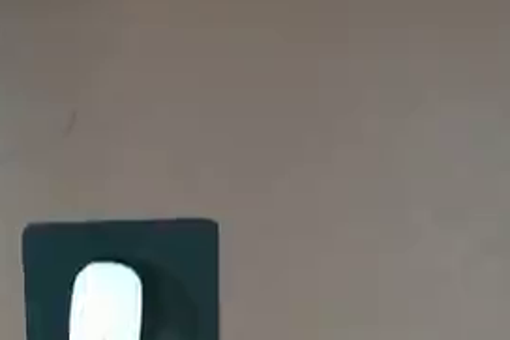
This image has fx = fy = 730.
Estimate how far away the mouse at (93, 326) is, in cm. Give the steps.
Real span ≈ 5.7 cm
Opposite edges: (69, 325), (138, 328)
Span in the image = sqrt((138 - 69)^2 + (328 - 325)^2) = 69 px
Depth = focal length * real span / span in the image = 730 * 5.7 / 69 = 60.3 cm
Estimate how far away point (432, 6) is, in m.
0.596
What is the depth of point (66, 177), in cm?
60.2
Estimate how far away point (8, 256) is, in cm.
60.7
